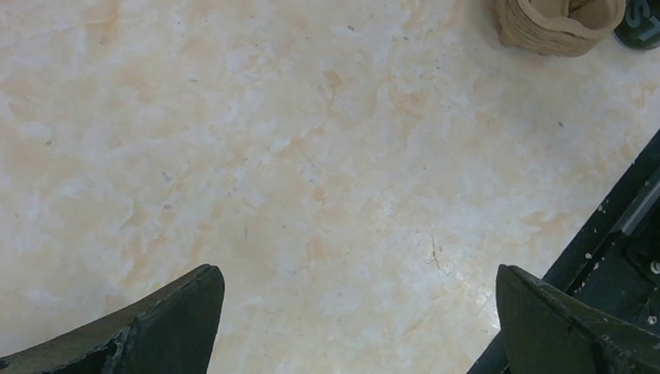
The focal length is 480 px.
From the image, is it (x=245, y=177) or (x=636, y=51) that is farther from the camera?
(x=636, y=51)

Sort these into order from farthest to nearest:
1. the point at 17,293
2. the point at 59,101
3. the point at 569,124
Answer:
the point at 569,124 > the point at 59,101 > the point at 17,293

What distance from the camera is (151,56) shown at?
44.3 centimetres

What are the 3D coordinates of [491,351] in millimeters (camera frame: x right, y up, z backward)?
(151, -153, -431)

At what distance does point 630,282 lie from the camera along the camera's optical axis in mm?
458

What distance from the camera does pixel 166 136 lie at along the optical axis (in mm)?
429

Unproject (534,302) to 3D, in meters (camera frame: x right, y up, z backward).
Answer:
(0.050, -0.028, -0.113)

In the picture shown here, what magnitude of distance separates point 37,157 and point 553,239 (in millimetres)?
471

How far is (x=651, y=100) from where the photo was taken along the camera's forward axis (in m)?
0.514

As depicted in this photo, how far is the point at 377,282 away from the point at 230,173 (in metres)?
0.162

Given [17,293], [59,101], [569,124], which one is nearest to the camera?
[17,293]

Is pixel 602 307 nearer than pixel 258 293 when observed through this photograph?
No

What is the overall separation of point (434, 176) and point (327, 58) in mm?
152

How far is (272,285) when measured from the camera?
1.357 ft

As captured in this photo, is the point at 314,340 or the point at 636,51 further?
the point at 636,51

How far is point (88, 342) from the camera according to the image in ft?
0.290

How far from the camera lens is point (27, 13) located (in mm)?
435

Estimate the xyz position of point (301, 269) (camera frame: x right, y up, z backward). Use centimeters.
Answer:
(-2.5, -7.3, -42.0)

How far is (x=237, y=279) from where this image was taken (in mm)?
411

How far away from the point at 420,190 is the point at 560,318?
357 millimetres

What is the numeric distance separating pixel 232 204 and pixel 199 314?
300 millimetres

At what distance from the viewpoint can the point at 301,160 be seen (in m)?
0.442

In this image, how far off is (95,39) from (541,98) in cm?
43.0
